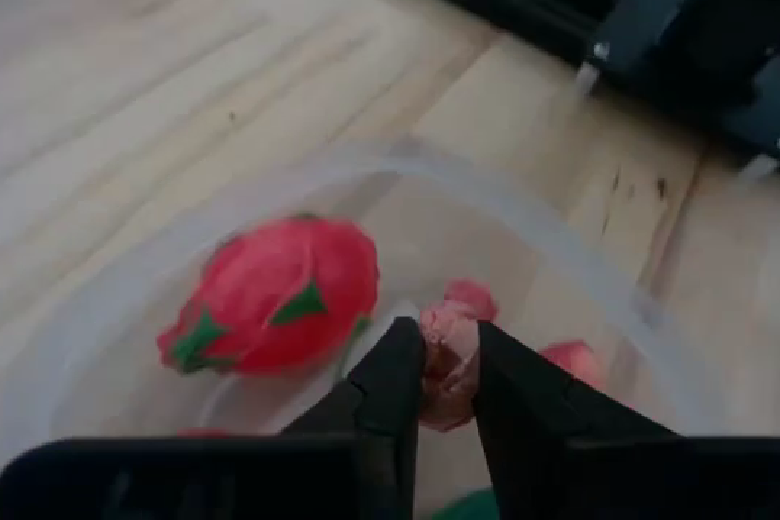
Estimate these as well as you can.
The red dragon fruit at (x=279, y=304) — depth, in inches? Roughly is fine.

5 in

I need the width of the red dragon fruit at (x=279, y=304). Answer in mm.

43 mm

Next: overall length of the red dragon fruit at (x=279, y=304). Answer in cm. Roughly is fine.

7 cm

